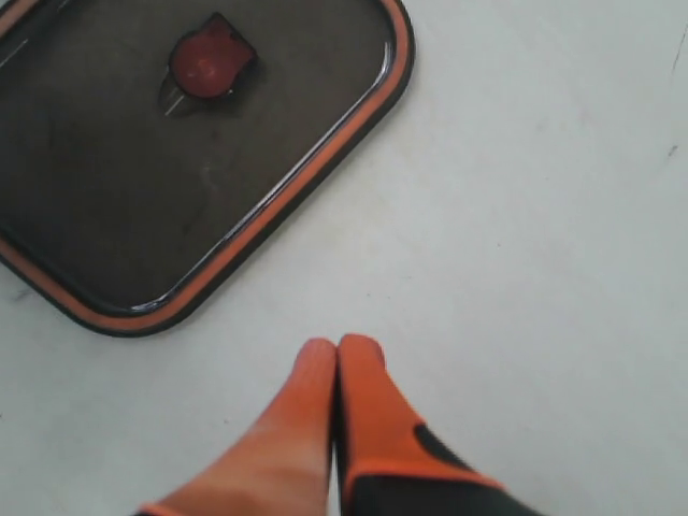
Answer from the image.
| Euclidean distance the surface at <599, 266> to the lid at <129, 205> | 257 mm. |
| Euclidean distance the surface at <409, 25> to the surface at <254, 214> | 123 mm. |
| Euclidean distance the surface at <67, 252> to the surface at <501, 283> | 226 mm. |
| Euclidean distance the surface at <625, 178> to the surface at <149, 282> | 265 mm. |
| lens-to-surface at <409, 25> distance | 269 mm. |
